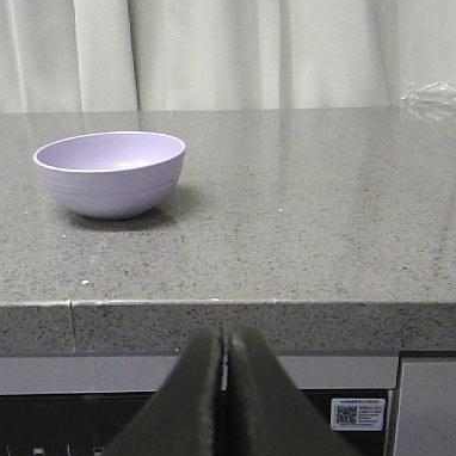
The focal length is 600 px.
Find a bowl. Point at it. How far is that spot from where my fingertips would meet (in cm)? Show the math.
Where the fingertips would meet: pixel (227, 374), depth ≈ 12.0 cm
Bowl: pixel (115, 176), depth ≈ 47.4 cm
Ahead = object depth - fingertip depth = 47.4 - 12.0 = 35.4 cm
Right of the fingertips ≈ -8.9 cm
Down from the fingertips ≈ -6.9 cm
Straight-line distance = sqrt(ahead^2 + right^2 + down^2) = sqrt(35.4^2 + (-8.9)^2 + (-6.9)^2) = 37.1 cm
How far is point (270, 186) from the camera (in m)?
0.609
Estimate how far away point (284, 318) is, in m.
0.395
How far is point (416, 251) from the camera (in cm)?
45.7
